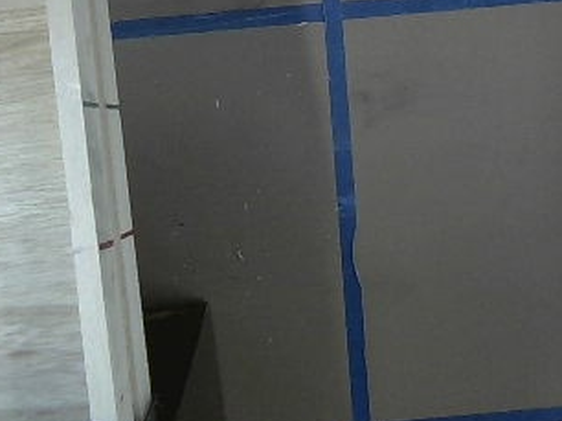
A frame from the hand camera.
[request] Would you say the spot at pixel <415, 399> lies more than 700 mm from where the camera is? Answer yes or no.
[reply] No.
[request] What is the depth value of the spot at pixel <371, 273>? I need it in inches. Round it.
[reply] 19 in.
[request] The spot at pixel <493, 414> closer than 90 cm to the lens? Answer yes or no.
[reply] Yes.
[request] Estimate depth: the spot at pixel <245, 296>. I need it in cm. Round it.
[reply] 48 cm.
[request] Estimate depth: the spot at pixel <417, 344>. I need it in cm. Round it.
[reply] 49 cm.
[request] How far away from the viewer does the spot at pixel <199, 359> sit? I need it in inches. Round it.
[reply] 19 in.
